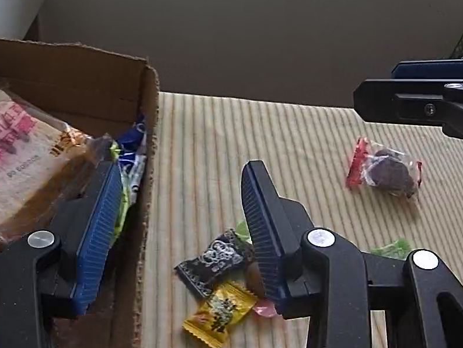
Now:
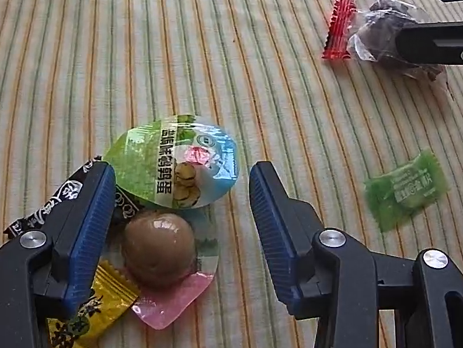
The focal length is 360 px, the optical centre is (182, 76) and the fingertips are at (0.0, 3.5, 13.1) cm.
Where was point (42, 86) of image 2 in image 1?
[188, 185]
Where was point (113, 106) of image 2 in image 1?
[234, 202]
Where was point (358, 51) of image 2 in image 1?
[366, 179]
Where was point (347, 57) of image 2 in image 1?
[359, 183]
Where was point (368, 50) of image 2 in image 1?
[372, 179]
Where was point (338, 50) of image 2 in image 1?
[355, 178]
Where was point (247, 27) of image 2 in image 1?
[304, 161]
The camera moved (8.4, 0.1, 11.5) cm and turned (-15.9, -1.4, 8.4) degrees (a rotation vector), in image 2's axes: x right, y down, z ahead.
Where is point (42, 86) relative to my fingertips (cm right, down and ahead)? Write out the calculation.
In image 1: (188, 185)
Lens distortion: small
Without the rotation = (188, 185) rotated by (15.9, 1.4, -8.4) degrees = (204, 80)
Disparity in x = 204 - 42 = 162 px
Pixels from centre = 204 - 182 = 22 px
Depth = (focal length * move right - pixels from centre * move ahead) / disparity = (360 * 8.4 - 22 * 11.5) / 162 = (3024 - 253) / 162 = 2771 / 162 = 17.1 cm
Right of the camera ≈ -7.0 cm
Down from the camera ≈ 0.5 cm
Offset = (right, down, depth) - fingertips = (-7.0, 0.5, 17.1) - (0.0, 3.5, 13.1) = (-7.0, -3.0, 4.0) cm
Is that point where the fingertips would close? no
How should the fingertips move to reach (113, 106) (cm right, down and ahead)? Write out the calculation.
In image 1: (234, 202)
Lens distortion: small
Without the rotation = (234, 202) rotated by (15.9, 1.4, -8.4) degrees = (250, 89)
Disparity in x = 250 - 113 = 137 px
Pixels from centre = 250 - 182 = 68 px
Depth = (focal length * move right - pixels from centre * move ahead) / disparity = (360 * 8.4 - 68 * 11.5) / 137 = (3024 - 782) / 137 = 2242 / 137 = 16.4 cm
Right of the camera = (x - centre x) * depth / focal length = (113 - 182) * 16.4 / 360 = -3.1 cm
Down from the camera = (y - centre y) * depth / focal length = (106 - 76) * 16.4 / 360 = 1.4 cm
Offset = (right, down, depth) - fingertips = (-3.1, 1.4, 16.4) - (0.0, 3.5, 13.1) = (-3.1, -2.1, 3.3) cm
Is that point where the fingertips would close? no
